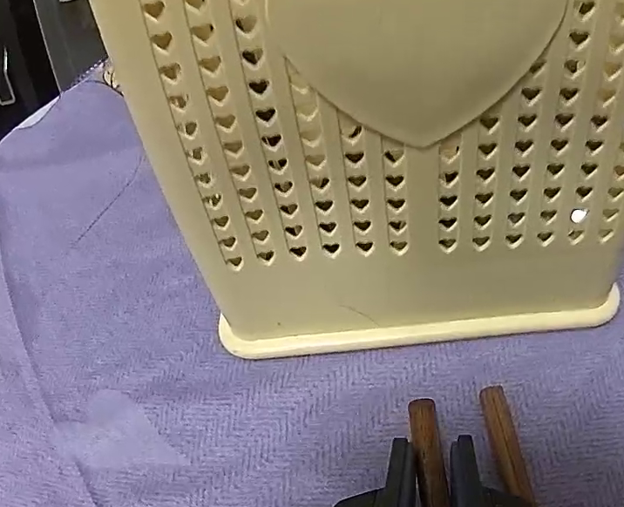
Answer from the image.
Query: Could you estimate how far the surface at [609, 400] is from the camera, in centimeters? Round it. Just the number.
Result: 13
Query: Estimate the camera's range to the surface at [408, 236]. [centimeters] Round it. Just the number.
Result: 13
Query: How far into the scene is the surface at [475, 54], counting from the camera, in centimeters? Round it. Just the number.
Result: 10
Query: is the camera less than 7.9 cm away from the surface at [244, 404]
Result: No
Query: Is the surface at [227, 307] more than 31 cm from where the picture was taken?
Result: No
